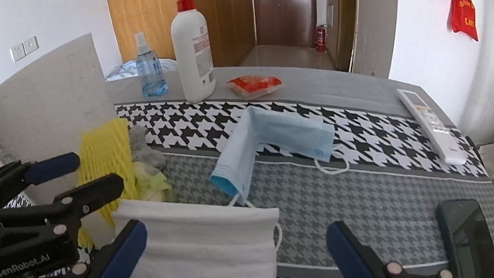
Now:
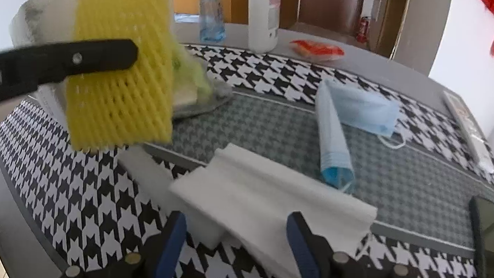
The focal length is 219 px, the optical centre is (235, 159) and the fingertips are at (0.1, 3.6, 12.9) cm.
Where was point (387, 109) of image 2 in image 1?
[320, 130]
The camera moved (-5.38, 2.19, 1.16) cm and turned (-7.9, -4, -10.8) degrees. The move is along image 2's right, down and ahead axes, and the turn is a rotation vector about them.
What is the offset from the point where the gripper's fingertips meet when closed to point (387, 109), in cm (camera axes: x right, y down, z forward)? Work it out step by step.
Match in image 1: (320, 130)
Lens distortion: too large to triangulate
Depth ~ 17.6 cm
Right of the camera ~ 15.2 cm
Down from the camera ~ -5.0 cm
From the fingertips = (right, down, depth) - fingertips = (15.2, -5.0, 17.6) - (0.1, 3.6, 12.9) = (15.1, -8.6, 4.7) cm
If I closed now, would that point be between the fingertips? no
